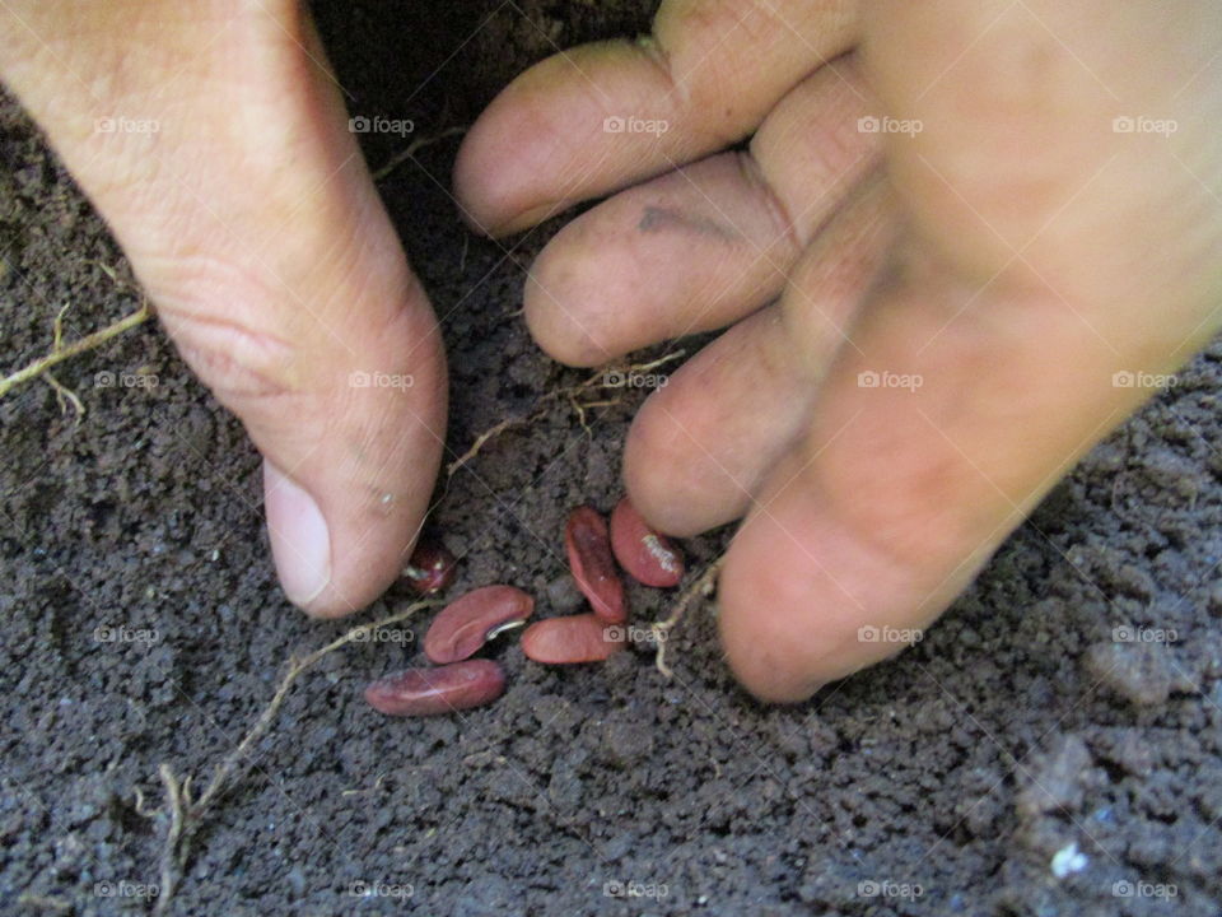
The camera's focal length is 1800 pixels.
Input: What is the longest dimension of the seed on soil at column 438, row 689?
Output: around 0.6 inches
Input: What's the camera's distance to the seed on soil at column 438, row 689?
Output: around 8.0 inches
